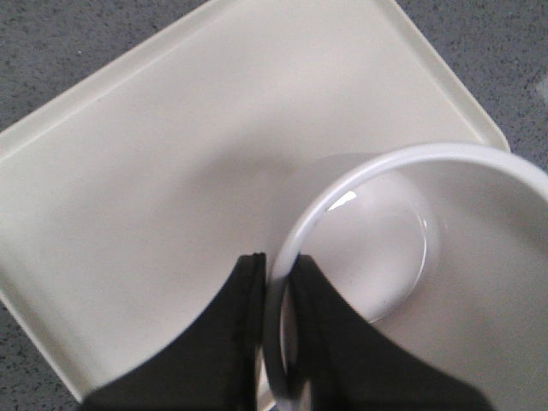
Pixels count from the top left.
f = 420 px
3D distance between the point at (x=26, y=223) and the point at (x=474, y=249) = 23.8 cm
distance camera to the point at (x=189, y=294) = 25.6 cm
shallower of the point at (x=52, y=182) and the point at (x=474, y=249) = the point at (x=474, y=249)
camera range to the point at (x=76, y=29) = 27.0 cm
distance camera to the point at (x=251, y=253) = 26.6 cm
